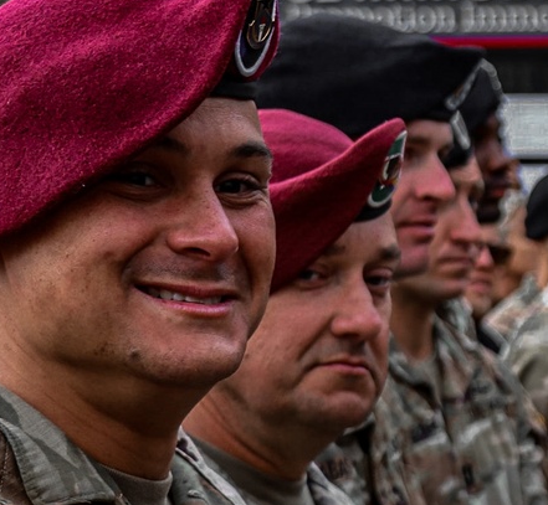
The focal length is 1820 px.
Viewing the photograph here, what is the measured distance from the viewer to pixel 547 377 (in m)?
4.60

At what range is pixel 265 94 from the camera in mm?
3288

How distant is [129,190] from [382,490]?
1.57 metres

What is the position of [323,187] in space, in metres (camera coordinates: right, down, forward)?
(0.07, -0.10, 2.73)

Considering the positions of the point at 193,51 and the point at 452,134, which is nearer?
the point at 193,51

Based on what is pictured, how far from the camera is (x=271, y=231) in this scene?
1993 mm

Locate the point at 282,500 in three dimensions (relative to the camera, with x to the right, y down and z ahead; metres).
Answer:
(0.01, 0.37, 2.68)

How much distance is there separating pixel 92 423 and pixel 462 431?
2.01 metres

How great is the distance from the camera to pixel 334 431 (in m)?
2.73

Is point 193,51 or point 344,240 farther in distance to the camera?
point 344,240

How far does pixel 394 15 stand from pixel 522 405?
10.8 meters

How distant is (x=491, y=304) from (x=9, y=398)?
5247mm

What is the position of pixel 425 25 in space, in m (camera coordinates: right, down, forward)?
(1.22, -1.83, 14.67)

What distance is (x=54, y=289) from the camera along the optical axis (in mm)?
1807

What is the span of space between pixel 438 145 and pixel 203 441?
1206 millimetres

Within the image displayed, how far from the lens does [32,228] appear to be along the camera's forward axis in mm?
1803

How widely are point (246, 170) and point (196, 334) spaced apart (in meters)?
0.20

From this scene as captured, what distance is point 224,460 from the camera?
8.78 ft

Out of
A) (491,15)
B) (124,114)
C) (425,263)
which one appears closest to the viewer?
(124,114)

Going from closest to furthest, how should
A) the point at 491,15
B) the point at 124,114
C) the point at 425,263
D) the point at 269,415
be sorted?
the point at 124,114, the point at 269,415, the point at 425,263, the point at 491,15

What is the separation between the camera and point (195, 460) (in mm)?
2154

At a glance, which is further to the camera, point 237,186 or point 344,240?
point 344,240

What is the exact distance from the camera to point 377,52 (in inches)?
138
